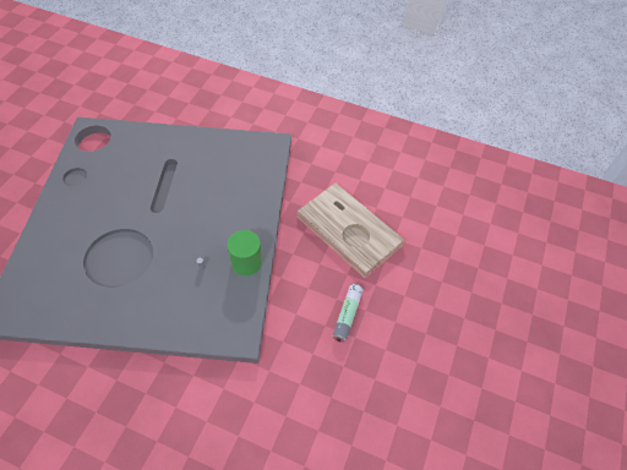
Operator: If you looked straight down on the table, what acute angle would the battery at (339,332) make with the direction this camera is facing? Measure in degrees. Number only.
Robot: 17
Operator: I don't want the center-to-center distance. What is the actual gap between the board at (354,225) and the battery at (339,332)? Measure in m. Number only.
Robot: 0.013
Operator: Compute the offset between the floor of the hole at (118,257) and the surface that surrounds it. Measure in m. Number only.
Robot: 0.004
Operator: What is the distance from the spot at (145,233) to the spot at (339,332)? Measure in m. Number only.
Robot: 0.173
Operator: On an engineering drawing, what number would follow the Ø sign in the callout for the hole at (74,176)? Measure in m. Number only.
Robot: 0.020
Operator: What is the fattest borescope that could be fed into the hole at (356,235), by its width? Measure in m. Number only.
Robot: 0.022
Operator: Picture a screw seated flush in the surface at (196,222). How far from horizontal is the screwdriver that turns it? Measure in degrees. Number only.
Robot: 90
